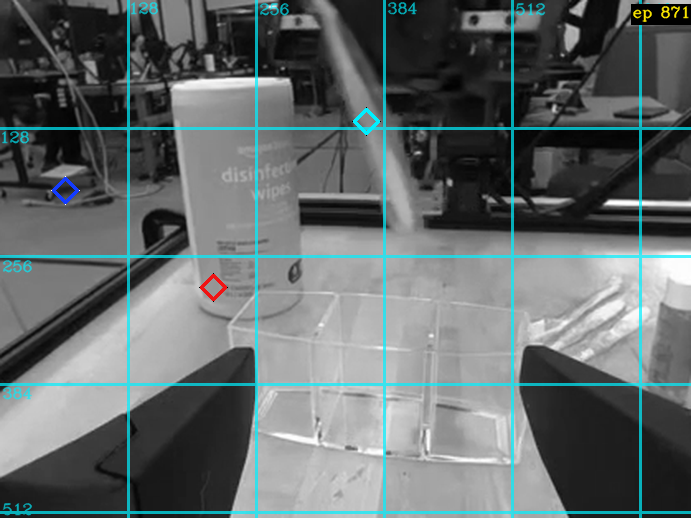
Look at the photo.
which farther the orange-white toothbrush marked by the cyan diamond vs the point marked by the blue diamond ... the point marked by the blue diamond
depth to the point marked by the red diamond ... 510 millimeters
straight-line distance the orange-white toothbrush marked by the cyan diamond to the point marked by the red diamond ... 294 millimeters
